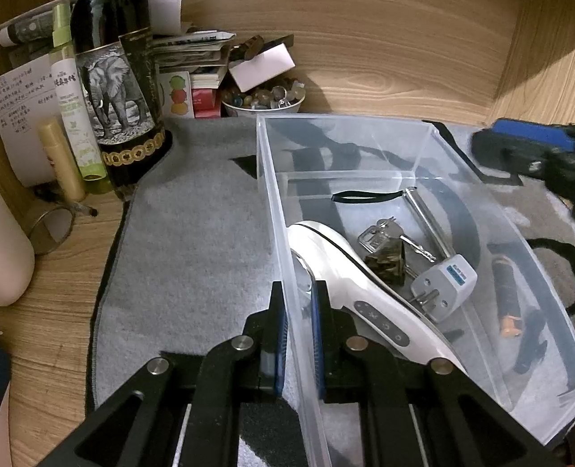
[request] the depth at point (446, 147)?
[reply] 203 millimeters
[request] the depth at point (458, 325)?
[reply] 171 millimeters
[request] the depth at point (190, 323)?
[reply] 167 millimeters
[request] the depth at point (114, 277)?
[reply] 184 millimeters
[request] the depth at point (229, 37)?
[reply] 227 millimeters
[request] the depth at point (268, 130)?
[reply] 204 millimeters
